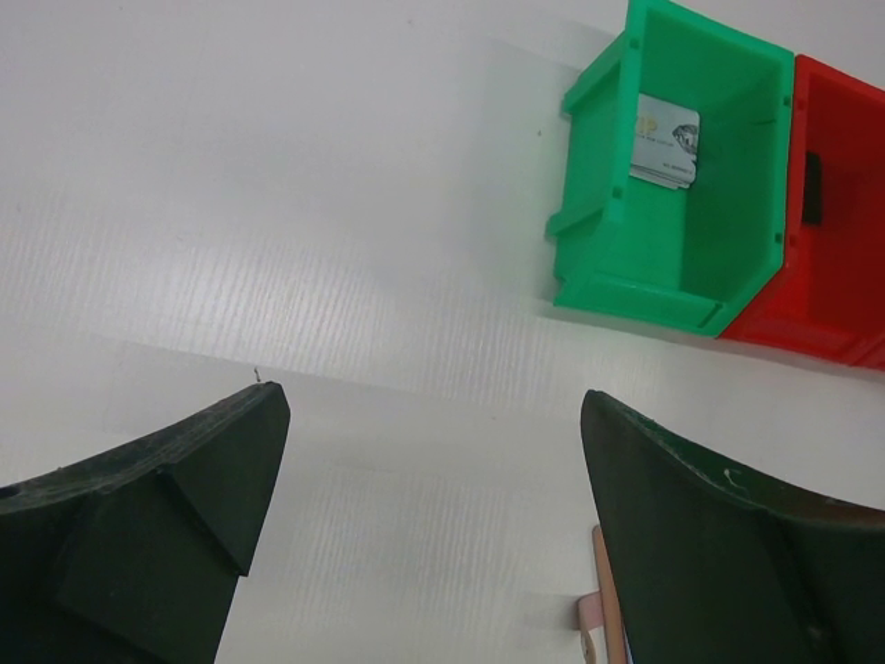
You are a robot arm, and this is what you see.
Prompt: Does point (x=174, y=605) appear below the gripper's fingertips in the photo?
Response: Yes.

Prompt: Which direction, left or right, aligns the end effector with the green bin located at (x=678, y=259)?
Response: Hmm, right.

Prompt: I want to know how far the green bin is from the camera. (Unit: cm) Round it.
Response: I'd estimate 39 cm.

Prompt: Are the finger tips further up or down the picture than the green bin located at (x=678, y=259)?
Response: In the picture, the finger tips appear further down.

